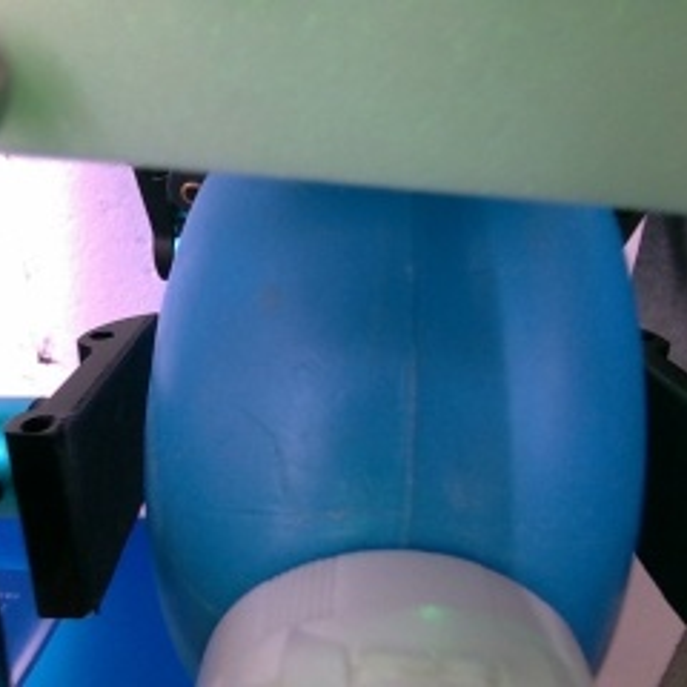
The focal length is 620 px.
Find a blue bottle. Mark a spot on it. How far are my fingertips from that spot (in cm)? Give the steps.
Where the fingertips would meet: pixel (365, 379), depth ~ 11.2 cm
Blue bottle: pixel (396, 387), depth ~ 5.8 cm
Ahead = object depth - fingertip depth = 5.8 - 11.2 = -5.4 cm
Right of the fingertips ~ -0.2 cm
Down from the fingertips ~ -0.2 cm
Straight-line distance = sqrt(ahead**2 + right**2 + down**2) = sqrt((-5.4)**2 + (-0.2)**2 + (-0.2)**2) = 5.4 cm
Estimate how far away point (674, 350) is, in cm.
34.8
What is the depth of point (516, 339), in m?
0.059
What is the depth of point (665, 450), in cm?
8.3
